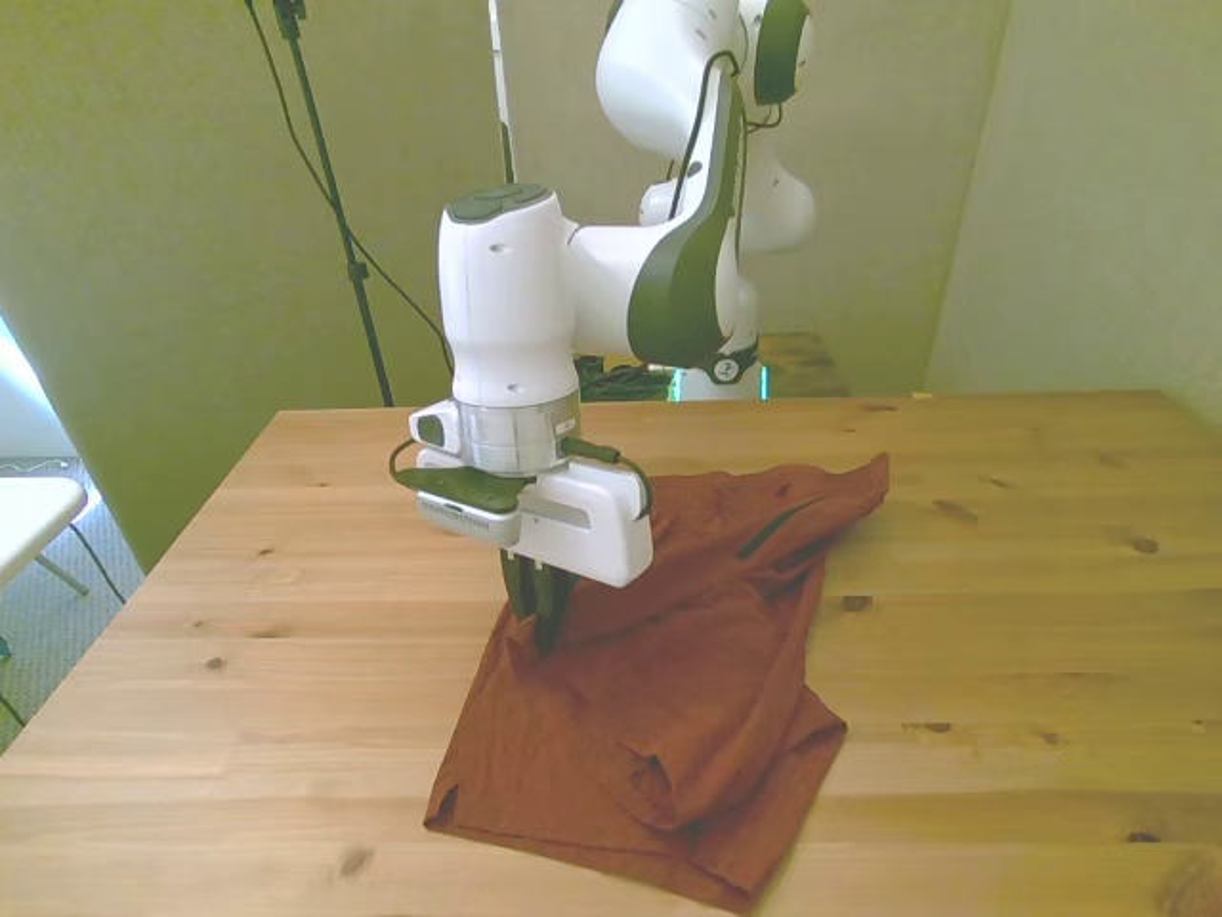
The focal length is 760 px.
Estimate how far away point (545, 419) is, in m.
0.495
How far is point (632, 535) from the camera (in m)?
0.503
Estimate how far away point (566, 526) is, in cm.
51.9
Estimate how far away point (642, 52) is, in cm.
60.0
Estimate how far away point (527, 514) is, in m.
0.539
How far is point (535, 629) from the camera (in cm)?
59.1
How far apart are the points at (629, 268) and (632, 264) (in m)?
0.004
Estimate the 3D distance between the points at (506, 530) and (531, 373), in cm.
13.3
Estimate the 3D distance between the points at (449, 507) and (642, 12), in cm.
42.7
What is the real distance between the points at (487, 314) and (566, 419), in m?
0.089
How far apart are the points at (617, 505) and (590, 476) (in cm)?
2.8
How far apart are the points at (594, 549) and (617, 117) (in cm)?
37.7
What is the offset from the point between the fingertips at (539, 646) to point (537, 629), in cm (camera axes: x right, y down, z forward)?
0.1, -1.9, -2.4
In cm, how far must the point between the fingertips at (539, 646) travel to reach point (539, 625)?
3.6
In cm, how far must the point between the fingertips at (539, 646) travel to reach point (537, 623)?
3.6
